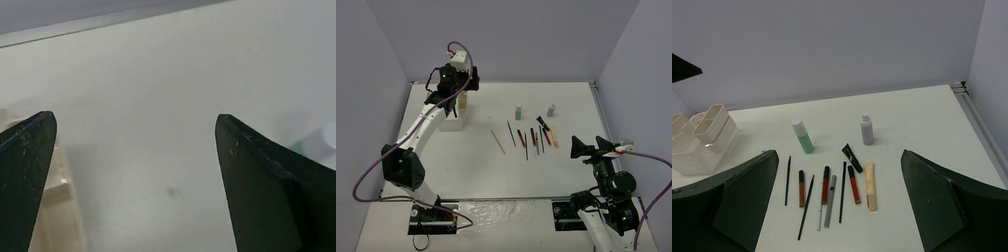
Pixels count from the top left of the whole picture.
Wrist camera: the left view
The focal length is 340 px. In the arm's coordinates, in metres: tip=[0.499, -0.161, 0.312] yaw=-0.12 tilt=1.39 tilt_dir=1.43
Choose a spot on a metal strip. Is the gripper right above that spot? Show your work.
Metal strip: pixel (135, 14)
Where the gripper would land: (121, 214)
Gap right in the image ≈ 0.009 m
Gap up in the image ≈ 0.299 m
Image right, in the arm's axes = (cos(yaw), sin(yaw)) = (cos(-0.12), sin(-0.12)) = (0.993, -0.120)
Image up, in the arm's axes = (-sin(yaw), cos(yaw)) = (0.120, 0.993)
Move = gap right * image right + gap up * image up = 0.009 * (0.993, -0.120) + 0.299 * (0.120, 0.993) = (0.045, 0.296) m
Goal = tip + move = (0.499, -0.161) + (0.045, 0.296) = (0.544, 0.135) m
Distance to move = sqrt(0.045^2 + 0.296^2) = 0.299 m
Lined up (within 0.02 m)? 0.299 >= 0.02, so no
